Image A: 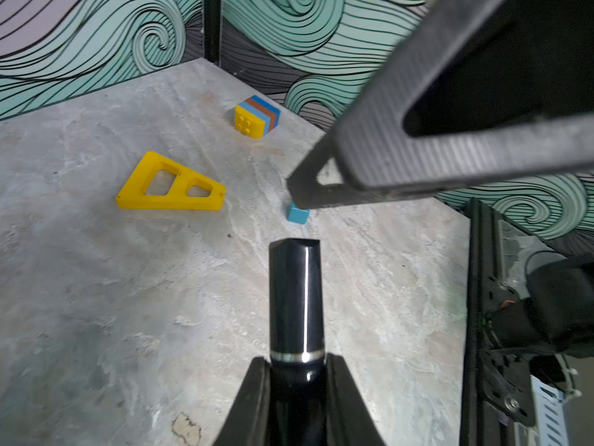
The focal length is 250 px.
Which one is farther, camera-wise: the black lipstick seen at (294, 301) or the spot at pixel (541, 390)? the spot at pixel (541, 390)
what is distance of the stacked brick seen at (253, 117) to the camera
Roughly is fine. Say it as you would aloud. four hundred seventy-four millimetres
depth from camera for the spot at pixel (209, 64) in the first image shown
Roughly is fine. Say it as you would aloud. six hundred ten millimetres
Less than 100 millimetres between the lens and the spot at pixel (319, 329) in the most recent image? yep
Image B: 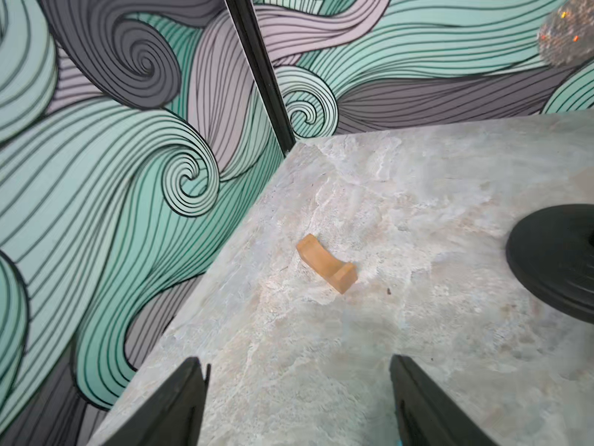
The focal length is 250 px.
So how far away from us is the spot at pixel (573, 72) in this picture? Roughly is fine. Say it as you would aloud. three hundred fifty-two millimetres
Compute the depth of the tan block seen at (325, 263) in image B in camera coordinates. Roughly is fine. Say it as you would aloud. two hundred eighty-nine millimetres
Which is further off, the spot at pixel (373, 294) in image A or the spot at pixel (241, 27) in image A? the spot at pixel (241, 27) in image A
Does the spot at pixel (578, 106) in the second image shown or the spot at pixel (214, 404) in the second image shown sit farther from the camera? the spot at pixel (578, 106) in the second image shown
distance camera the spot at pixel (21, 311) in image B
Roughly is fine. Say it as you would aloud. two hundred thirty-two millimetres
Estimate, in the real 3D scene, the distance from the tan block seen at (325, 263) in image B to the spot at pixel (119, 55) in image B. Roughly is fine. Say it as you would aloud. three hundred twenty-five millimetres
